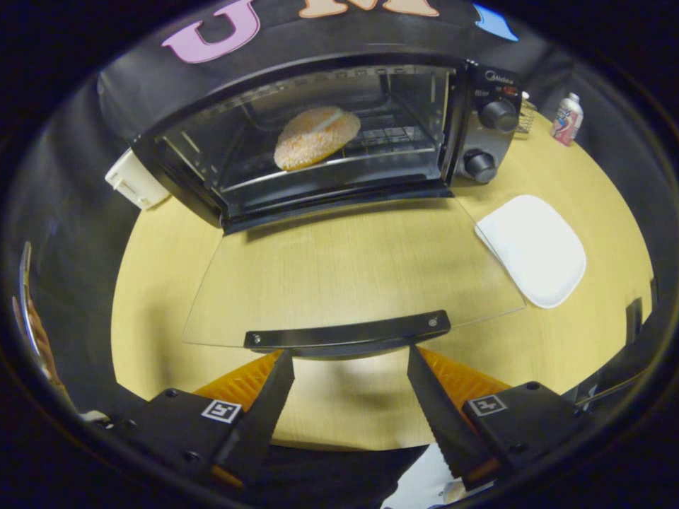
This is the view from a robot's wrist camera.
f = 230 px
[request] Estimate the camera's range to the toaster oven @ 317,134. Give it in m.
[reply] 0.179 m
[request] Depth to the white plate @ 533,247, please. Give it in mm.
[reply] 195 mm
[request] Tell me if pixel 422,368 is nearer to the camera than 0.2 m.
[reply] Yes
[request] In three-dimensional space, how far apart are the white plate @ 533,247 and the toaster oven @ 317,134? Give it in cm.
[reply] 26.4 cm
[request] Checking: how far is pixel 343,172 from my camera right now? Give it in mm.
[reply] 224 mm
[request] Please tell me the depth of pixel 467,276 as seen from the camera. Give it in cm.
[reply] 20.4 cm
